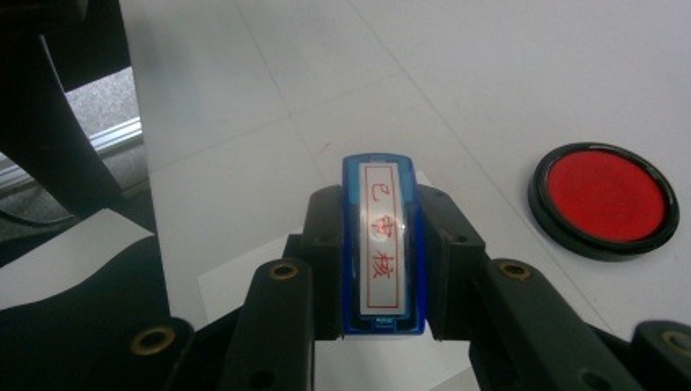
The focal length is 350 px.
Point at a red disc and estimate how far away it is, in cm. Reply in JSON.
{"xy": [605, 193], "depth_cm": 18.8}
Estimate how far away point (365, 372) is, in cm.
16.9
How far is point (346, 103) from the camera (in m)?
0.257
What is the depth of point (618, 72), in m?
0.244
